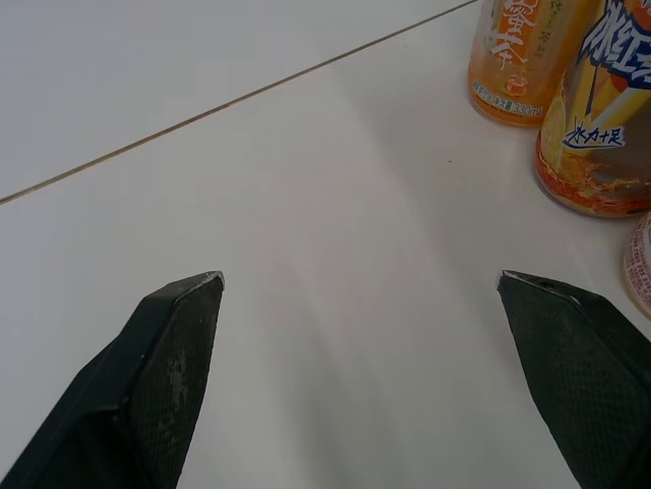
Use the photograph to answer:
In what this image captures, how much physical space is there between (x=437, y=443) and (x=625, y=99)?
140 millimetres

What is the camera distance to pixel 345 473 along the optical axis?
15.3cm

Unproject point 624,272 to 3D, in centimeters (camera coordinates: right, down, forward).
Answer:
(13.0, 1.2, 17.3)

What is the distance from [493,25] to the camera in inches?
7.16

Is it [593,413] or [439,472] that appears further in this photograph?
[439,472]

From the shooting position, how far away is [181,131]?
0.833 feet

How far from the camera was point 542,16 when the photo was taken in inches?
6.42

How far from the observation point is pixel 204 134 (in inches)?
9.83

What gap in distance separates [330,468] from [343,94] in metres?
0.206

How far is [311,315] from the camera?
18.5 cm

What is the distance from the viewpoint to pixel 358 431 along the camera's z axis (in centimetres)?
15.9

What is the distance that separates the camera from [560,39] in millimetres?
167

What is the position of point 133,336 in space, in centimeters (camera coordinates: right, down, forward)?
(-3.2, 1.5, 6.5)

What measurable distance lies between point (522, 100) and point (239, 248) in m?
0.163

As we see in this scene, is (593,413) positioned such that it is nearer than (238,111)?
Yes

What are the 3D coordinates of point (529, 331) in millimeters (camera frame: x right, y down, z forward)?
(44, 19, 87)

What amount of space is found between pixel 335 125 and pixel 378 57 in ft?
0.211

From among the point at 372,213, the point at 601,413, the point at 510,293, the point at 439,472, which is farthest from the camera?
the point at 372,213

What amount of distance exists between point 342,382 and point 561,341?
109mm

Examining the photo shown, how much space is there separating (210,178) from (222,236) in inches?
1.65

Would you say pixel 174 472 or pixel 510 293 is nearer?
pixel 174 472

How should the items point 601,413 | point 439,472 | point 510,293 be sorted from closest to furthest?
point 601,413 → point 510,293 → point 439,472

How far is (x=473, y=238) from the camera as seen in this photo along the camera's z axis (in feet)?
0.633
